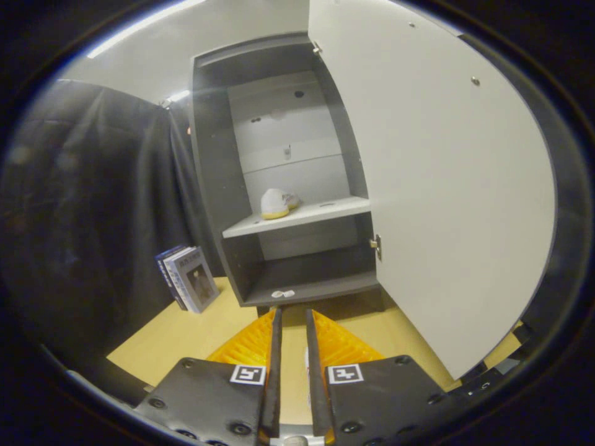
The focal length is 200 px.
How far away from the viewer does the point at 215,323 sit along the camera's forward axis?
56.9 cm

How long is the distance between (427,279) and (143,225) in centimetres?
103.4

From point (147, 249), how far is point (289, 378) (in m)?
0.825

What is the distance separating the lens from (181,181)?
93.9 centimetres

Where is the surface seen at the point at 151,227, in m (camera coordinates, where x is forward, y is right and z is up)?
(0.782, -0.690, -0.014)

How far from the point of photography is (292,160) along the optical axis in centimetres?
65.4

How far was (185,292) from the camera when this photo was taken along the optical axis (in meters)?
0.614

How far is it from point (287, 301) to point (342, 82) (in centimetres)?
58.8

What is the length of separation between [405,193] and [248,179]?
53.6 centimetres

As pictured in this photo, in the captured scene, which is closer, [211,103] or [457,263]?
[457,263]

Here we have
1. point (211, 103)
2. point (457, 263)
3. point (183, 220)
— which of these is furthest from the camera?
point (183, 220)

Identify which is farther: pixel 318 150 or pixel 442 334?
pixel 318 150

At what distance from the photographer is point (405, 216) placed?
10.91 inches

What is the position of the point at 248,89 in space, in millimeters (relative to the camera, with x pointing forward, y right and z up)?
(606, -189, 598)

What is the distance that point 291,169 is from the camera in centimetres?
65.9

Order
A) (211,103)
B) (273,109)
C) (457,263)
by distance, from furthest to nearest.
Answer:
(273,109), (211,103), (457,263)

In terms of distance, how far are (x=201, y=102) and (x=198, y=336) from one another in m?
0.783

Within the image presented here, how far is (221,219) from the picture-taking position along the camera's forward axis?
1.465 ft

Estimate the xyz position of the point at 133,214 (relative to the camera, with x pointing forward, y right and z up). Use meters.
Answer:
(0.690, -0.733, 0.053)

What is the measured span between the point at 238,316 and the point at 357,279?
42.0 cm

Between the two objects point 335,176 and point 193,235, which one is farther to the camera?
point 193,235

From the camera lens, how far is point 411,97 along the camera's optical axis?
16.0 cm

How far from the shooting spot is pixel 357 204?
0.458 metres
